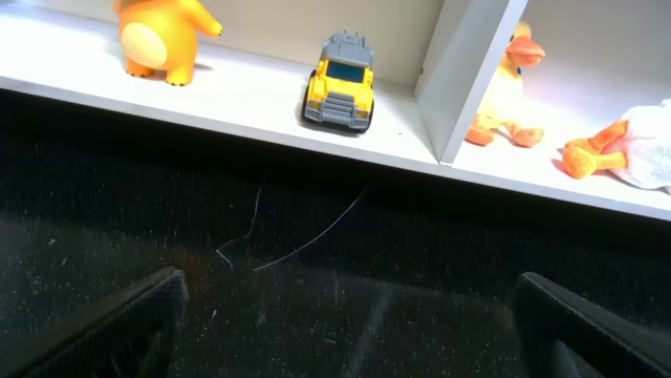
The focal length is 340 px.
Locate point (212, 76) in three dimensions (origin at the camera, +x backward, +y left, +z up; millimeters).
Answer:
(-358, 122, 120)

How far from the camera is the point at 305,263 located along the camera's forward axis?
0.31 metres

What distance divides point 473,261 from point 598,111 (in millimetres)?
258

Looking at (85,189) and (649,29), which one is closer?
(85,189)

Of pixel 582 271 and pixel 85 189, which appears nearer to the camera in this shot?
pixel 85 189

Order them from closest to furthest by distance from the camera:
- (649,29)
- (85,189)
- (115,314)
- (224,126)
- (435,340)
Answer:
(115,314) < (435,340) < (224,126) < (85,189) < (649,29)

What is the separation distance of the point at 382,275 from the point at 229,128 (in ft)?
0.62

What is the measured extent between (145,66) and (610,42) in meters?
0.49

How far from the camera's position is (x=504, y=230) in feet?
1.34

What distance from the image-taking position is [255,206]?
0.36 m

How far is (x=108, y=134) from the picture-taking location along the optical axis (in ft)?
1.33

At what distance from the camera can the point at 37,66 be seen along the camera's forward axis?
304 mm

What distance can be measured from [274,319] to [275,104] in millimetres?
198

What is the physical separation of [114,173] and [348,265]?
0.856ft

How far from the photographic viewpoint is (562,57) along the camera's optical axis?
0.38 m

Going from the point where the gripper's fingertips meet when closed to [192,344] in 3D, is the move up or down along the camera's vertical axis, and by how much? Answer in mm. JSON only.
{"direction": "down", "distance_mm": 70}

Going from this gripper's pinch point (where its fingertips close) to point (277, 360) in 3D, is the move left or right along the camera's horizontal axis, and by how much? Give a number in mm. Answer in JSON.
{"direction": "left", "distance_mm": 35}

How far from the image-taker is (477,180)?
30.3cm

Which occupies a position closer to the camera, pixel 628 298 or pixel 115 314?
pixel 115 314

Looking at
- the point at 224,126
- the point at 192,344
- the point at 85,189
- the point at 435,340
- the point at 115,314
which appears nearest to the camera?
the point at 115,314

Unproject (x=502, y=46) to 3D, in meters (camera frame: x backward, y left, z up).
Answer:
(-0.249, -0.129, 0.106)

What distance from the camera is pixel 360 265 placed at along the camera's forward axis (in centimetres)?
31.9

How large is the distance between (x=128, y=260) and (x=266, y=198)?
143mm

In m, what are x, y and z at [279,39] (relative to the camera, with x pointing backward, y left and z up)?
(-0.429, 0.062, 0.190)

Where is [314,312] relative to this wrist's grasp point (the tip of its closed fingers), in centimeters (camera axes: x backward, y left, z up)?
(-17.1, 1.1, -6.1)

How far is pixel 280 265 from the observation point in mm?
300

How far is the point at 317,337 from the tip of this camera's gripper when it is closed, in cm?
17.2
